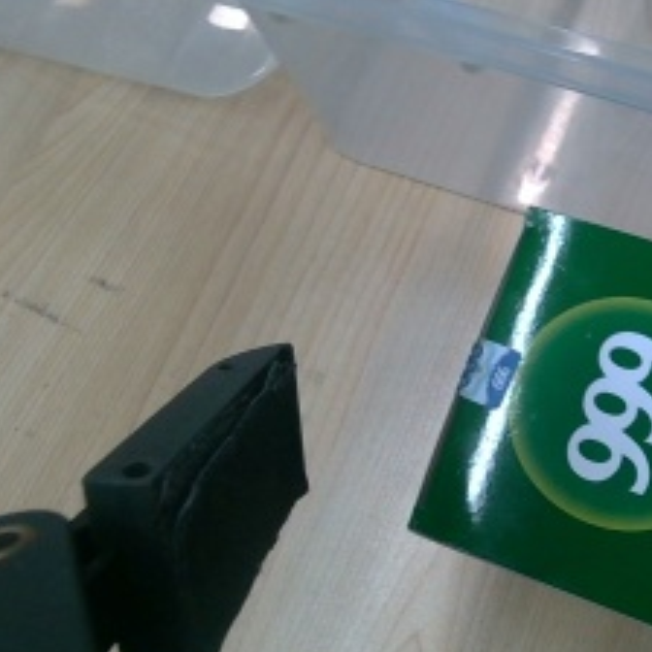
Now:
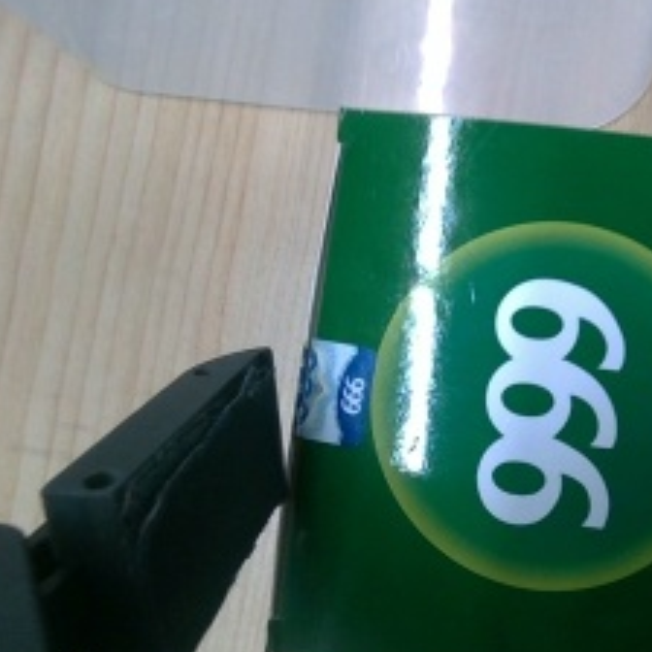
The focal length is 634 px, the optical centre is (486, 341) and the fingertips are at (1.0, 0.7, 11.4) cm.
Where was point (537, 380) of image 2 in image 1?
[618, 393]
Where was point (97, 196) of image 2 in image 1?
[310, 226]
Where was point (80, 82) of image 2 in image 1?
[319, 146]
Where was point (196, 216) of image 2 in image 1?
[376, 254]
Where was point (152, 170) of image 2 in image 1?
[353, 216]
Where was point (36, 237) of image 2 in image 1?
[260, 245]
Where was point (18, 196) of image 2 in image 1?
[255, 215]
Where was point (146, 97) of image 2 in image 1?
[362, 166]
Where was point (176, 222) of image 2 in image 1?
[360, 255]
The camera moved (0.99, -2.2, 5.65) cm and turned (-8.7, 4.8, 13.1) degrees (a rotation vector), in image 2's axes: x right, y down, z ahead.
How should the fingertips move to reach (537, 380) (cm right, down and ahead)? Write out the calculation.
Same point in image 1: (618, 393)
Lens distortion: small
With the camera's turn undone = (618, 393) rotated by (8.7, -4.8, -13.1) degrees = (561, 272)
Disparity in y = 272 - 380 = -108 px
Pixels from centre = 272 - 341 = -69 px
Depth = (focal length * move down - pixels from centre * move ahead) / disparity = (634 * (-2.2) - (-69) * 5.65) / (-108) = (-1394.8 - (-389.85)) / (-108) = -1004.95 / (-108) = 9.3 cm
Right of the camera = (x - centre x) * depth / focal length = (537 - 486) * 9.3 / 634 = 0.7 cm
Down from the camera = (y - centre y) * depth / focal length = (380 - 341) * 9.3 / 634 = 0.6 cm
From the fingertips = (right, down, depth) - fingertips = (0.7, 0.6, 9.3) - (1.0, 0.7, 11.4) = (-0.3, -0.1, -2.1) cm
Between the fingers? yes
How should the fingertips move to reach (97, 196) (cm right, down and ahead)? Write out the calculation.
Same point in image 1: (310, 226)
Lens distortion: small
With the camera's turn undone = (310, 226) rotated by (8.7, -4.8, -13.1) degrees = (210, 172)
Disparity in x = 210 - 97 = 113 px
Pixels from centre = 210 - 486 = -276 px
Depth = (focal length * move right - pixels from centre * move ahead) / disparity = (634 * 0.99 - (-276) * 5.65) / 113 = (627.66 - (-1559.4)) / 113 = 2187.06 / 113 = 19.4 cm
Right of the camera = (x - centre x) * depth / focal length = (97 - 486) * 19.4 / 634 = -11.9 cm
Down from the camera = (y - centre y) * depth / focal length = (196 - 341) * 19.4 / 634 = -4.4 cm
From the fingertips = (right, down, depth) - fingertips = (-11.9, -4.4, 19.4) - (1.0, 0.7, 11.4) = (-12.9, -5.1, 8.0) cm
Between the fingers? no
